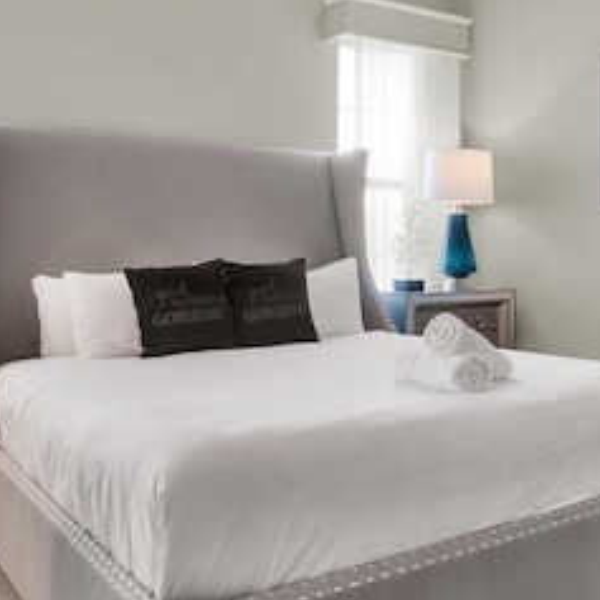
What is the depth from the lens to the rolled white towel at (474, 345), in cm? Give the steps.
Edges: (425, 326), (512, 369)
Real span across the view ≈ 27.3 cm
Span in pixels = √((512 - 425)² + (369 - 326)²) = 97 px
Focal length ≈ 850 px
Distance = focal length × real span / span in pixels = 850 × 27.3 / 97 = 239.2 cm
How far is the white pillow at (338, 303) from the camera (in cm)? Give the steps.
Edges: (330, 262), (341, 336)
Real span across the view ≈ 33.1 cm
Span in pixels = √((341 - 330)² + (336 - 262)²) = 75 px
Distance = focal length × real span / span in pixels = 850 × 33.1 / 75 = 375.1 cm
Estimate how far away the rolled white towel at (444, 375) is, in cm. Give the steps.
Edges: (395, 371), (492, 376)
Real span across the view ≈ 26.2 cm
Span in pixels = √((492 - 395)² + (376 - 371)²) = 97 px
Distance = focal length × real span / span in pixels = 850 × 26.2 / 97 = 229.6 cm
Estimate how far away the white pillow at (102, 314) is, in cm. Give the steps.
Edges: (100, 273), (100, 358)
Real span across the view ≈ 32.2 cm
Span in pixels = 358 - 273 = 85 px
Distance = focal length × real span / span in pixels = 850 × 32.2 / 85 = 322.0 cm
